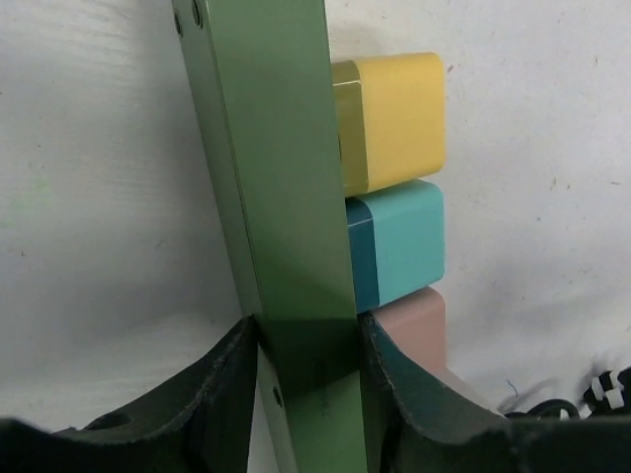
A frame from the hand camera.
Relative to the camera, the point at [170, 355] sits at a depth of 164 mm.
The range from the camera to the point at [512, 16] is 193 mm.
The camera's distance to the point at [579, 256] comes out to 274 mm.
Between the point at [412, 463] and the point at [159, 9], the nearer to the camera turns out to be the point at [412, 463].
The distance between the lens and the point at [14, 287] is 135 mm.
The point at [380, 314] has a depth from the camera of 165 mm.
